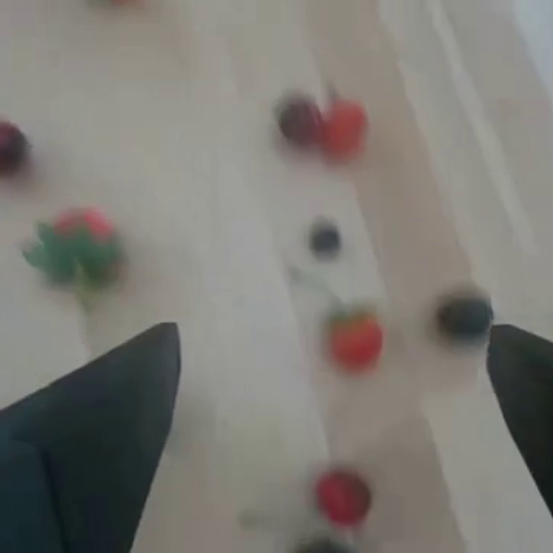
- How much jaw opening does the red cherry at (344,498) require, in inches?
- Roughly 1 inch.
